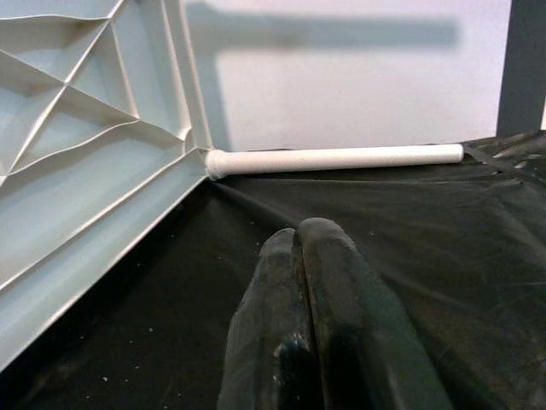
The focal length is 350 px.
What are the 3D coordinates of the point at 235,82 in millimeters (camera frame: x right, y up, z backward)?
(-67, 205, -604)

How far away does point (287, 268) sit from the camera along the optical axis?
0.228 feet

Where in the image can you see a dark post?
(520,69)

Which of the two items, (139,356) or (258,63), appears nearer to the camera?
(139,356)

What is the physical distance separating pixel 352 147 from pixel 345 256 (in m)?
0.589

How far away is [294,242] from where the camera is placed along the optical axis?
0.078 meters

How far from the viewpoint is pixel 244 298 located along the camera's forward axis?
0.070 meters

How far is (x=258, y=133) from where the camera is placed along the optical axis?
0.632m

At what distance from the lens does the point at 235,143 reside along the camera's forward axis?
64.0cm

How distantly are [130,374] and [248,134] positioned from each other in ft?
1.500

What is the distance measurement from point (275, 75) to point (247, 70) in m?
0.048

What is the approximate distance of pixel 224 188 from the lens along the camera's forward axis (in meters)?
0.509

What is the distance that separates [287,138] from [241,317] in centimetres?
58.6

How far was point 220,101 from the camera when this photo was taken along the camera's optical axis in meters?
0.615

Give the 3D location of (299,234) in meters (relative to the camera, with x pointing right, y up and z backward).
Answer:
(0.006, -0.008, -0.078)

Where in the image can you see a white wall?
(357, 78)

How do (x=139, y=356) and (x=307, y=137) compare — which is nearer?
(x=139, y=356)

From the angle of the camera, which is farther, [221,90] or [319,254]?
[221,90]

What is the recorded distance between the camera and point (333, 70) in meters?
0.591
